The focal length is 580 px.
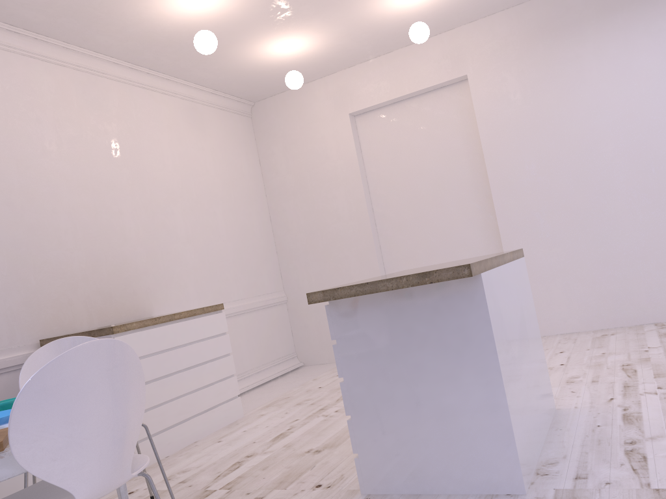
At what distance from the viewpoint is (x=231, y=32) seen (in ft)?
15.0

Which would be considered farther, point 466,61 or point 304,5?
point 466,61

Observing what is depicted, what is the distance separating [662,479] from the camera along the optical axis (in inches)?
76.9

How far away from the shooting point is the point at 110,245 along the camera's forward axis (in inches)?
170

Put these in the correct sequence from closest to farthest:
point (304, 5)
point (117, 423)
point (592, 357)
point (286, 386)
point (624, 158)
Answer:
point (117, 423)
point (592, 357)
point (304, 5)
point (624, 158)
point (286, 386)

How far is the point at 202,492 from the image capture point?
2.73 meters

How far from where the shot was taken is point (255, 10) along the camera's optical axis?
4.29 m

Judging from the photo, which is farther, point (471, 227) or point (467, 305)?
point (471, 227)

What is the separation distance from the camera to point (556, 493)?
200cm

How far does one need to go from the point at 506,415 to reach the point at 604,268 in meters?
3.32

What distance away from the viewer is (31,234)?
3762mm

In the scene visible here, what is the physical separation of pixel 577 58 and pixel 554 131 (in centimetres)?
63

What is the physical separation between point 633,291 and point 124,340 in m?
3.99

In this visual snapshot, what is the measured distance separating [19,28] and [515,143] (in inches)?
157

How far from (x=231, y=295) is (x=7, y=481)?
2.99 m

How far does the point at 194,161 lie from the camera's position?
5380 millimetres

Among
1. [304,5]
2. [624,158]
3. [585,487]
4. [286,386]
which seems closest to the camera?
[585,487]

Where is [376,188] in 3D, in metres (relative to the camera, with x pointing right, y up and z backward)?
(0.45, 0.63, -5.93)

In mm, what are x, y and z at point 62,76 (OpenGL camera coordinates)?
(-1980, 1265, -4227)

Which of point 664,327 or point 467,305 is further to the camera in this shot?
point 664,327

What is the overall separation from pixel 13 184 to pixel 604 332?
4573 millimetres

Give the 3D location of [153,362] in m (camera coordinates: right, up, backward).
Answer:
(-1.11, -0.70, -3.55)

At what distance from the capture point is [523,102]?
512 centimetres
